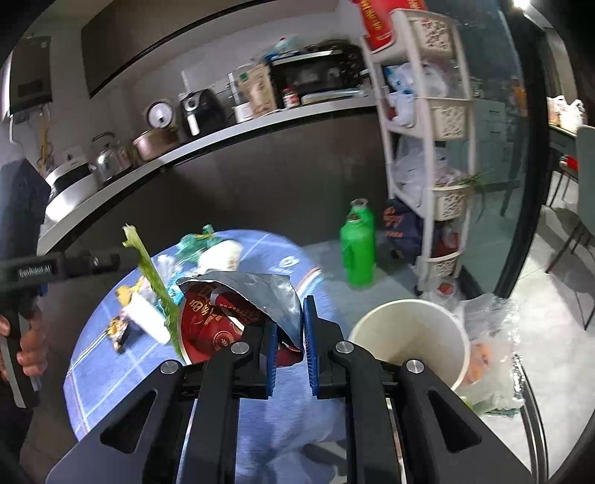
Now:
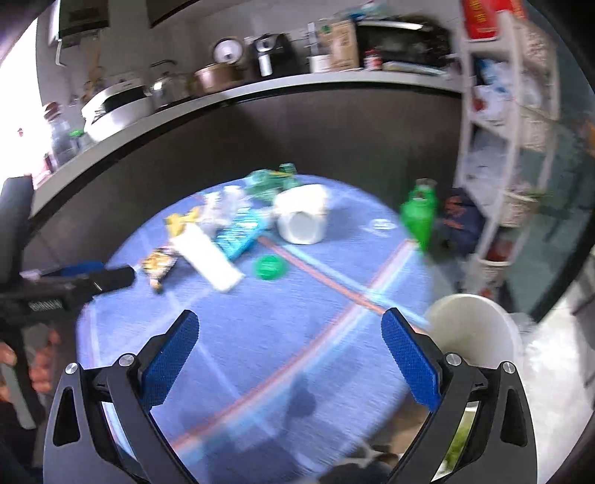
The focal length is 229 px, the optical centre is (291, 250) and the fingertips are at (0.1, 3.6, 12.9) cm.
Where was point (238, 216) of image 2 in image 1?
[170, 280]
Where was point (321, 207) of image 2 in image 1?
[231, 260]
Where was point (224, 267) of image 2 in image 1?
[164, 325]
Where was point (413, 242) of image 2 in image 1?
[316, 272]
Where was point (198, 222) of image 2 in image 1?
[140, 291]
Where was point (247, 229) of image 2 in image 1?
[177, 290]
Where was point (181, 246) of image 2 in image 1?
[130, 313]
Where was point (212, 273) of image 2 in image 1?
[155, 331]
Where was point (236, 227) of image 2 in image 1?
[170, 290]
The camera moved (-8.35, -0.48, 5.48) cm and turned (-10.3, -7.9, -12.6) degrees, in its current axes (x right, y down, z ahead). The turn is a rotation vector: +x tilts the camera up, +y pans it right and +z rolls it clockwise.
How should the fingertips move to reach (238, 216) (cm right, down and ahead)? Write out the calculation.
In image 1: (170, 280)
Lens distortion: too large to triangulate
Estimated depth ≈ 33.9 cm
Right of the camera ≈ -8.0 cm
Down from the camera ≈ -5.1 cm
Offset = (right, down, depth) - fingertips = (-8.0, -5.1, 33.9) - (0.1, 3.6, 12.9) = (-8.1, -8.7, 21.0) cm
Between the fingers? no
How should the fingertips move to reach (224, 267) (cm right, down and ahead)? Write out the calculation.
In image 1: (164, 325)
Lens distortion: too large to triangulate
Estimated depth ≈ 28.7 cm
Right of the camera ≈ -8.6 cm
Down from the camera ≈ 2.2 cm
Offset = (right, down, depth) - fingertips = (-8.6, 2.2, 28.7) - (0.1, 3.6, 12.9) = (-8.7, -1.4, 15.8) cm
Between the fingers? no
